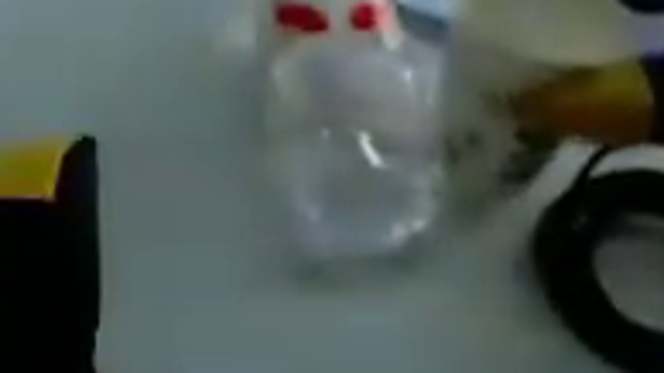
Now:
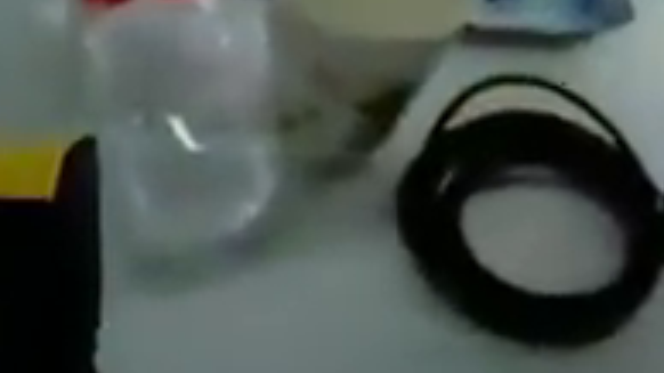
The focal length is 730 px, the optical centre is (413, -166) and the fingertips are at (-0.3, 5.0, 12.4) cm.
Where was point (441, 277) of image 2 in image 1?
[566, 308]
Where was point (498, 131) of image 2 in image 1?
[633, 185]
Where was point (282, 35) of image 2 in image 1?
[454, 80]
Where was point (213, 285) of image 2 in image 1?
[359, 294]
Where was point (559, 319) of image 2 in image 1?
out of view
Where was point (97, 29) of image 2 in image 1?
[289, 54]
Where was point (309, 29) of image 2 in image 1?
[490, 71]
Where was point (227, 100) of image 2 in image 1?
[403, 129]
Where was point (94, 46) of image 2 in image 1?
[283, 69]
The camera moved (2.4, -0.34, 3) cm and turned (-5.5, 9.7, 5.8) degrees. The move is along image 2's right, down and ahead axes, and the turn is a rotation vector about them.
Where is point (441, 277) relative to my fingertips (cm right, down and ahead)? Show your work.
Match in image 1: (566, 308)
Lens distortion: too large to triangulate
Depth by eye ≈ 21.4 cm
Right of the camera ≈ 0.9 cm
Down from the camera ≈ 15.0 cm
Offset = (right, down, depth) - fingertips = (0.9, 15.0, 21.4) - (-0.3, 5.0, 12.4) = (1.2, 10.0, 9.0) cm
Is that point where the fingertips would close? no
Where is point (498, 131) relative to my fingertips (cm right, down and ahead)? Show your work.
Match in image 1: (633, 185)
Lens distortion: too large to triangulate
Depth by eye ≈ 27.4 cm
Right of the camera ≈ 3.4 cm
Down from the camera ≈ 11.9 cm
Offset = (right, down, depth) - fingertips = (3.4, 11.9, 27.4) - (-0.3, 5.0, 12.4) = (3.7, 6.9, 15.0) cm
Is that point where the fingertips would close? no
